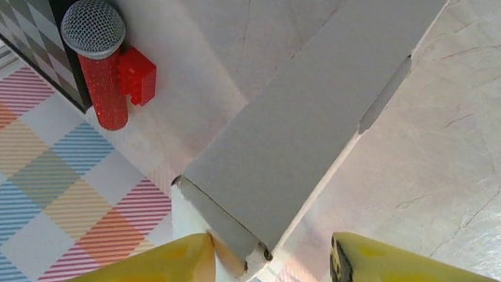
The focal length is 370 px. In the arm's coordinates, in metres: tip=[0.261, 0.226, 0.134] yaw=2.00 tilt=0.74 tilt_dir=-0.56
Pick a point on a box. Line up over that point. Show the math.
Box: at (318, 121)
Where the gripper would land: (273, 250)
Offset right in the picture ≈ -0.009 m, ignoring height (the point only appears right of the landing spot because of the viewpoint)
Offset up in the picture ≈ 0.012 m
Picture right, in the arm's axes = (cos(yaw), sin(yaw)) = (cos(2.00), sin(2.00)) = (-0.416, 0.909)
Picture up, in the arm's axes = (-sin(yaw), cos(yaw)) = (-0.909, -0.416)
Move = offset right * picture right + offset up * picture up = -0.009 * (-0.416, 0.909) + 0.012 * (-0.909, -0.416) = (-0.007, -0.013) m
Goal = tip + move = (0.261, 0.226) + (-0.007, -0.013) = (0.254, 0.213) m
Length of the move = sqrt((-0.007)^2 + (-0.013)^2) = 0.015 m
Lined up to begin with (within 0.02 m)? 0.015 < 0.02, so yes
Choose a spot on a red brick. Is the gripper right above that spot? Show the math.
Red brick: at (139, 74)
Where the gripper would land: (273, 250)
Offset right in the picture ≈ -0.240 m
Offset up in the picture ≈ -0.144 m, ignoring height (the point only appears above the landing spot because of the viewpoint)
Picture right, in the arm's axes = (cos(yaw), sin(yaw)) = (cos(2.00), sin(2.00)) = (-0.416, 0.909)
Picture up, in the arm's axes = (-sin(yaw), cos(yaw)) = (-0.909, -0.416)
Move = offset right * picture right + offset up * picture up = -0.240 * (-0.416, 0.909) + (-0.144) * (-0.909, -0.416) = (0.231, -0.158) m
Goal = tip + move = (0.261, 0.226) + (0.231, -0.158) = (0.492, 0.068) m
Length of the move = sqrt(0.231^2 + (-0.158)^2) = 0.280 m
Lined up (within 0.02 m)? 0.280 >= 0.02, so no
